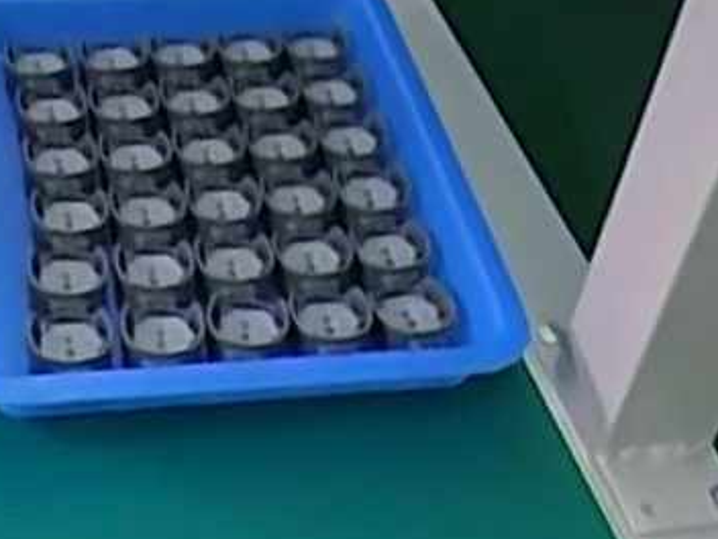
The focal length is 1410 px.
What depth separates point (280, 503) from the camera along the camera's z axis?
0.45m

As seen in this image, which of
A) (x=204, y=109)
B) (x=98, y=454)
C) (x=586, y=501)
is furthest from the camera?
(x=204, y=109)

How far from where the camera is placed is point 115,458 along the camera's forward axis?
420mm

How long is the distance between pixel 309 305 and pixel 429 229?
56mm

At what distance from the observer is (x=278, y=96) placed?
1.781 ft

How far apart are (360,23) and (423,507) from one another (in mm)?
215

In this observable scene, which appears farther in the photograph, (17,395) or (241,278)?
(241,278)

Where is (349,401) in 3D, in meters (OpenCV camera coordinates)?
(-0.003, 0.039, 0.426)

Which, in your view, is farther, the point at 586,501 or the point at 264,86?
the point at 264,86

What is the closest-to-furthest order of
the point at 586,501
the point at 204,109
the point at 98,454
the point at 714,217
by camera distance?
1. the point at 714,217
2. the point at 98,454
3. the point at 586,501
4. the point at 204,109

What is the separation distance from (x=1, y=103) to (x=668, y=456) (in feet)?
0.90

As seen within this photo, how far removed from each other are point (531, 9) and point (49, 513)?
752 mm

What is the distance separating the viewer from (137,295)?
0.44 metres

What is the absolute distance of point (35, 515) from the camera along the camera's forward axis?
44.6 centimetres

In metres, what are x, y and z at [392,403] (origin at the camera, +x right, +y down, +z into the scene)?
(0.010, 0.040, 0.430)

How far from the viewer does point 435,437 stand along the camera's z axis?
0.44 meters

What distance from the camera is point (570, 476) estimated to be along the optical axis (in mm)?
458

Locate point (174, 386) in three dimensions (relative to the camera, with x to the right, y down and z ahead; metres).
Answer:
(-0.053, 0.034, 0.404)

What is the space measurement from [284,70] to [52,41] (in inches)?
3.52

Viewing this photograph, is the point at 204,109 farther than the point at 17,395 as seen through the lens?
Yes

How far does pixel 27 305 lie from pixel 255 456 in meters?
0.08

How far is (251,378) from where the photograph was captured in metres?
0.41

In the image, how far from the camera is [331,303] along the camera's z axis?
454 millimetres
